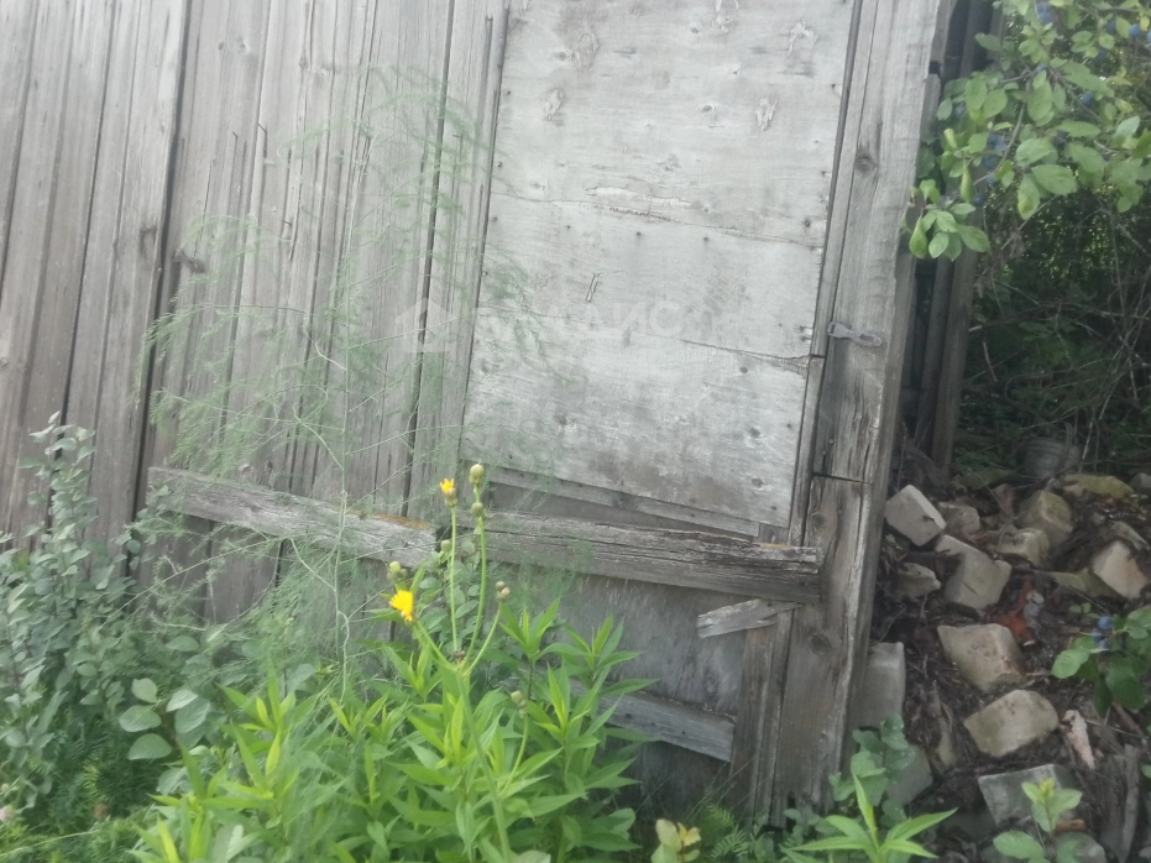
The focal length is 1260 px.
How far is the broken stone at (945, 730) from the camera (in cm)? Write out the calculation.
Endpoints: (935, 684), (945, 773)
True size ≈ 17.7 cm
Apparent size = sqrt((945 - 935)^2 + (773 - 684)^2) = 90 px
Depth = focal length * true size / apparent size = 1260 * 17.7 / 90 = 247.8 cm
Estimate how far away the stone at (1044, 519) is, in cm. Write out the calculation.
Endpoints: (1023, 502), (1072, 535)
True size ≈ 14.0 cm
Apparent size = sqrt((1072 - 1023)^2 + (535 - 502)^2) = 59 px
Depth = focal length * true size / apparent size = 1260 * 14.0 / 59 = 299.0 cm
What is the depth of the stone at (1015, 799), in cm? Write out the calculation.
Endpoints: (985, 803), (1072, 782)
True size ≈ 15.1 cm
Apparent size = sqrt((1072 - 985)^2 + (803 - 782)^2) = 89 px
Depth = focal length * true size / apparent size = 1260 * 15.1 / 89 = 213.8 cm
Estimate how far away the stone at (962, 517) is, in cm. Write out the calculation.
Endpoints: (938, 503), (979, 531)
True size ≈ 11.9 cm
Apparent size = sqrt((979 - 938)^2 + (531 - 503)^2) = 50 px
Depth = focal length * true size / apparent size = 1260 * 11.9 / 50 = 299.9 cm
